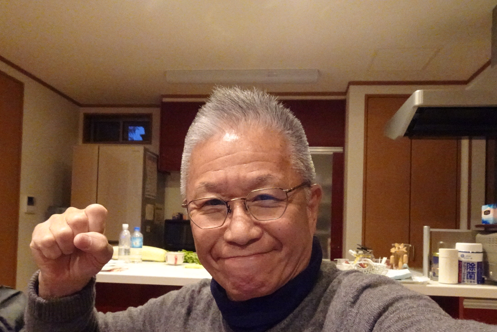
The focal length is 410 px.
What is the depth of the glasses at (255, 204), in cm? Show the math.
Edges: (187, 203), (309, 185)
Actual size ≈ 16.3 cm
Size in pixels = √((309 − 187)² + (203 − 185)²) = 123 px
Depth = focal length × actual size / size in pixels = 410 × 16.3 / 123 = 54.3 cm
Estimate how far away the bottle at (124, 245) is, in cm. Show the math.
Edges: (126, 223), (124, 262)
Actual size ≈ 22.0 cm
Size in pixels = √((126 − 124)² + (262 − 223)²) = 39 px
Depth = focal length × actual size / size in pixels = 410 × 22.0 / 39 = 231.3 cm
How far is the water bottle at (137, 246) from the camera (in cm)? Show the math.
Edges: (137, 226), (135, 262)
Actual size ≈ 20.4 cm
Size in pixels = √((137 − 135)² + (262 − 226)²) = 36 px
Depth = focal length × actual size / size in pixels = 410 × 20.4 / 36 = 232.3 cm
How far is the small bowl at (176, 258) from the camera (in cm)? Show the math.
Edges: (165, 258), (184, 258)
Actual size ≈ 10.2 cm
Size in pixels = 184 − 165 = 19 px
Depth = focal length × actual size / size in pixels = 410 × 10.2 / 19 = 220.1 cm
